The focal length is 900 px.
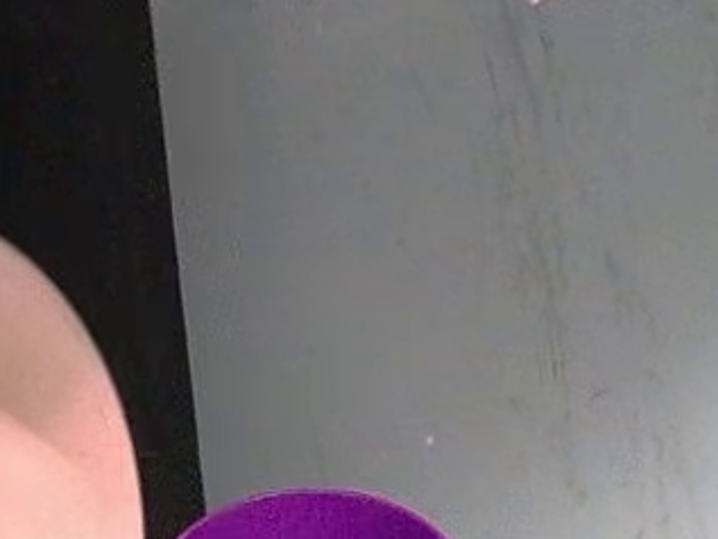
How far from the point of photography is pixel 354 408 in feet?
2.348

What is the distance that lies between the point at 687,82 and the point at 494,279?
195 mm

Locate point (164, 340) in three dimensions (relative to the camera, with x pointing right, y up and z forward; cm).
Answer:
(-9.3, -3.4, 41.7)

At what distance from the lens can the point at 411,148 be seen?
0.738 m

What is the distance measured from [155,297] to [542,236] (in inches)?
14.32

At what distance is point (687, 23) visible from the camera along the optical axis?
2.264ft

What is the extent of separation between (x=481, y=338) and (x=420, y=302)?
0.182ft

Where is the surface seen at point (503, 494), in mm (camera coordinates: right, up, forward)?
(105, -167, 670)

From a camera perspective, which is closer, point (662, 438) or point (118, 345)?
point (118, 345)

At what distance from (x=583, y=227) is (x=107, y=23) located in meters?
0.394

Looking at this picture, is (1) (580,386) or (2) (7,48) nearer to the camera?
(2) (7,48)

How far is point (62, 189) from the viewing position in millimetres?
366

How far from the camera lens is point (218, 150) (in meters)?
0.794

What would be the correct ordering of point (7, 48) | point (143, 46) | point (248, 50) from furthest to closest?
point (248, 50), point (143, 46), point (7, 48)

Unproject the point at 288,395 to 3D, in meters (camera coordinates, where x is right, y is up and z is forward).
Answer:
(-0.059, -0.104, 0.735)

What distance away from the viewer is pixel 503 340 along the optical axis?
2.262 feet

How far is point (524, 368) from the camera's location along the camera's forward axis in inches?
26.82

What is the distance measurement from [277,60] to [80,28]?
393mm

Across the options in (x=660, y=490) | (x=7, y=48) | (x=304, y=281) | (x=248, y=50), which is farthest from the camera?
(x=248, y=50)

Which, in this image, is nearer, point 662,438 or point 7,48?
point 7,48

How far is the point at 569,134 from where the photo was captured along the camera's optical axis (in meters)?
0.701

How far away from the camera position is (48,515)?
9.12 inches

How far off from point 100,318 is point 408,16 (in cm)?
47.3
